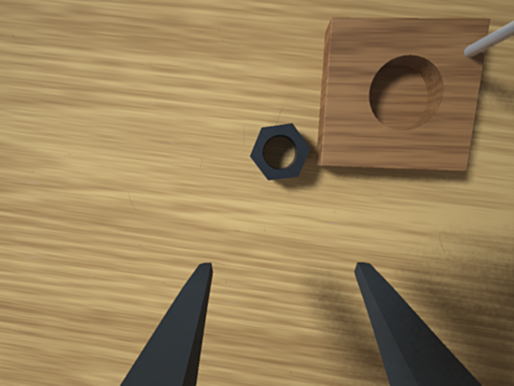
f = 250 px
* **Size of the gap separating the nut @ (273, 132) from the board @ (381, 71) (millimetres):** 7
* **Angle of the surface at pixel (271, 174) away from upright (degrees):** 89
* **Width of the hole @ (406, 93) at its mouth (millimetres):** 41
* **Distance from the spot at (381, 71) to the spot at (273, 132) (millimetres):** 77
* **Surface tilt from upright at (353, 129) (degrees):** 90
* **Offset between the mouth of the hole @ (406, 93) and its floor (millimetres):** 15
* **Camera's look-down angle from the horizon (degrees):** 81
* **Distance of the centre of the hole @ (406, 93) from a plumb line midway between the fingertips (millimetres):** 107
